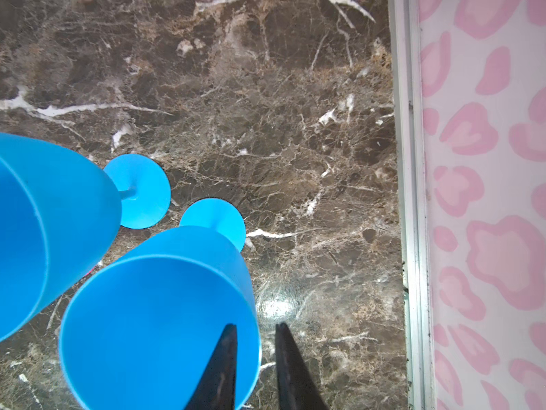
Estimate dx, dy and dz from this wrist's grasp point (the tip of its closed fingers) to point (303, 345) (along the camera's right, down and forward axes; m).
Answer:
(0.046, 0.116, 0.199)

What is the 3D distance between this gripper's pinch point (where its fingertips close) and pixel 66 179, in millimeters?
106

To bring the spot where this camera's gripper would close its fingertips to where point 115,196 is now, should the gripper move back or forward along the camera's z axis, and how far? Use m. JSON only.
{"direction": "forward", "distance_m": 0.045}

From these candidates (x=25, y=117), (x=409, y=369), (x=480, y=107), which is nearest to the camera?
(x=25, y=117)

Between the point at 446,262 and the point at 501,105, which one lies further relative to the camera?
the point at 446,262

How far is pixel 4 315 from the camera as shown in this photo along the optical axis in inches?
3.56

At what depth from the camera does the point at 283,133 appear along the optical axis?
0.814 ft

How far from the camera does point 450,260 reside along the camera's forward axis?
325 mm

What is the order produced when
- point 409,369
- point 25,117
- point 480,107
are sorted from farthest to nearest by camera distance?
point 409,369, point 480,107, point 25,117

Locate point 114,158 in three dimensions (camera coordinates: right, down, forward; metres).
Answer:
(-0.166, -0.045, 0.226)

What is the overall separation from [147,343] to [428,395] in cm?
47.5

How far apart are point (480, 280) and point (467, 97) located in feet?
0.645

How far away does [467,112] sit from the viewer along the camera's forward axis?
268 mm

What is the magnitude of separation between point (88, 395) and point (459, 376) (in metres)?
0.451

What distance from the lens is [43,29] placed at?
0.202 meters

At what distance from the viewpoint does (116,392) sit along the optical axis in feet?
0.334

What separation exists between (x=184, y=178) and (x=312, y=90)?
0.162m

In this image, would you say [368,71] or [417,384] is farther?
[417,384]

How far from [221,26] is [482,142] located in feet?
0.958

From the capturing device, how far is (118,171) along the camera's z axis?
0.745ft

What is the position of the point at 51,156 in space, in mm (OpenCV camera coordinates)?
(-102, -21, 97)

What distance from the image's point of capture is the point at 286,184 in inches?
10.13

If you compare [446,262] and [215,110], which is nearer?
[215,110]

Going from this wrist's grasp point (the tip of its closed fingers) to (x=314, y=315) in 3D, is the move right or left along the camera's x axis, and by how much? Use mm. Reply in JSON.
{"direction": "right", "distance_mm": 58}

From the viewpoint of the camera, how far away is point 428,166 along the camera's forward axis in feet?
1.086

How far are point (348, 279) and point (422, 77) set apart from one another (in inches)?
10.28

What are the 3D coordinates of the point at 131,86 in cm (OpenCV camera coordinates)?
(-14.3, -11.2, 22.0)
